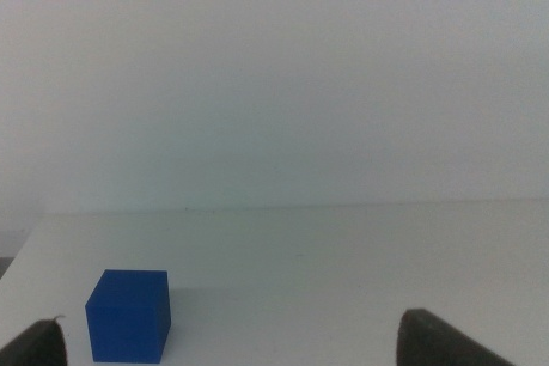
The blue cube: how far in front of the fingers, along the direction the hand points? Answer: around 232 millimetres
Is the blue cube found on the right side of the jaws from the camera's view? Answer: no
